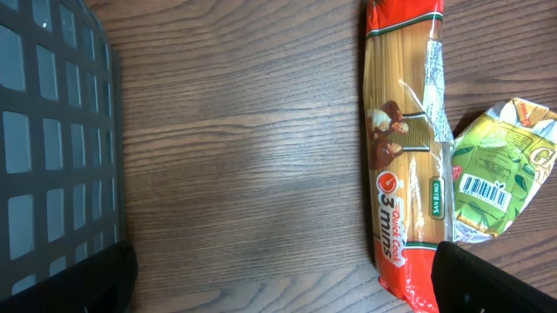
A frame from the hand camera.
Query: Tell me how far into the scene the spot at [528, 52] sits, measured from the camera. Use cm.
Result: 28 centimetres
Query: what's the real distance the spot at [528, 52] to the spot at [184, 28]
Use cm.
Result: 34 centimetres
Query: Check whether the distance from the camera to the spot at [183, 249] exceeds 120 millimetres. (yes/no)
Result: Yes
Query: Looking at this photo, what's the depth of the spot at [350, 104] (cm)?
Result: 27 centimetres
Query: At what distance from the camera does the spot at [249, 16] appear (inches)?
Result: 10 inches
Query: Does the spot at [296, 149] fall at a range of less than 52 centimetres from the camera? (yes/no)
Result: Yes
